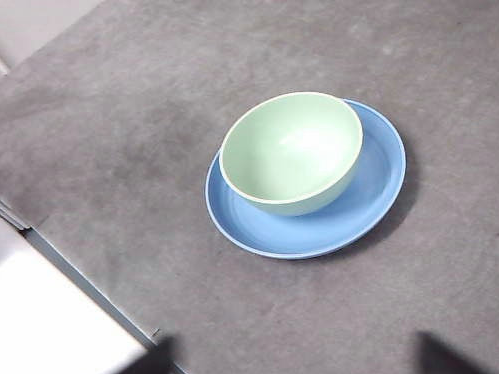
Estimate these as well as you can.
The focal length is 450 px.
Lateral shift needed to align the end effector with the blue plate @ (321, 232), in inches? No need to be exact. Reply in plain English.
It comes to 1 inch right.
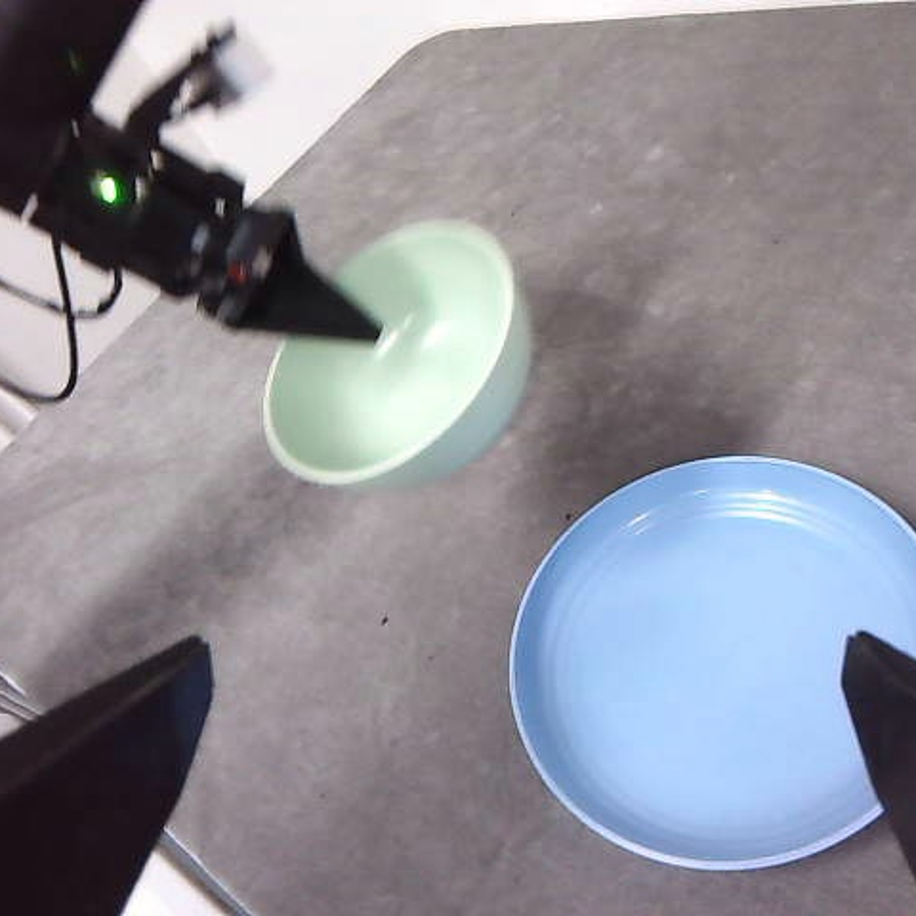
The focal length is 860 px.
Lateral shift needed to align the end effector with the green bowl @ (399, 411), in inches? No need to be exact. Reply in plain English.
It comes to 3 inches left.
